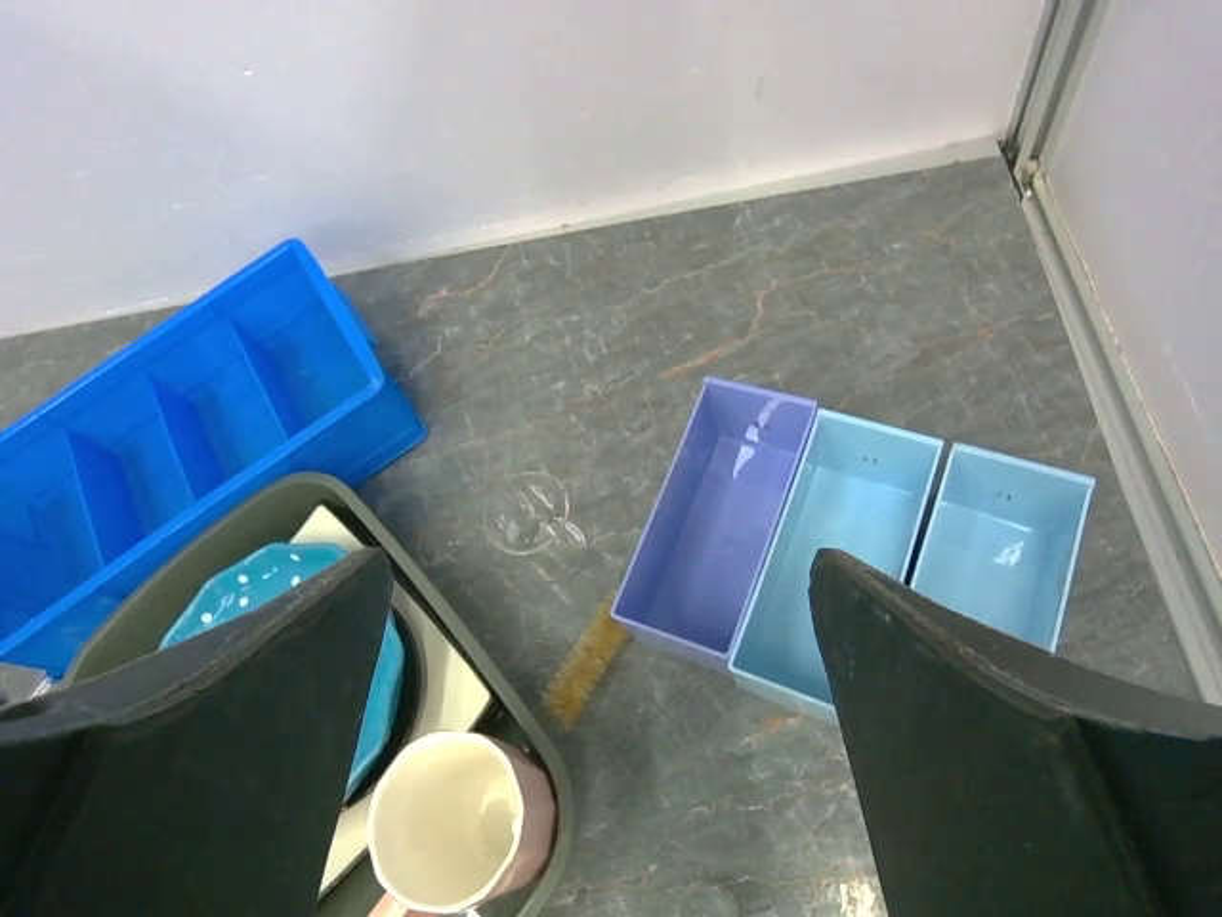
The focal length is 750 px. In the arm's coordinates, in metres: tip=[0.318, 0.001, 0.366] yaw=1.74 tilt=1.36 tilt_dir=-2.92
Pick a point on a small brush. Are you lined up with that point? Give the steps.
Small brush: at (569, 688)
Where the gripper would land if lowered vertically: (742, 760)
Gap right in the image ≈ -0.107 m
Gap up in the image ≈ 0.047 m
Image right, in the arm's axes = (cos(yaw), sin(yaw)) = (cos(1.74), sin(1.74)) = (-0.168, 0.986)
Image up, in the arm's axes = (-sin(yaw), cos(yaw)) = (-0.986, -0.168)
Move = gap right × image right + gap up × image up = -0.107 × (-0.168, 0.986) + 0.047 × (-0.986, -0.168) = (-0.028, -0.113) m
New position = tip + move = (0.318, 0.001) + (-0.028, -0.113) = (0.290, -0.112) m
Length of the move = √((-0.028)² + (-0.113)²) = 0.116 m
Lined up (within 0.02 m)? 0.116 ≥ 0.02, so no
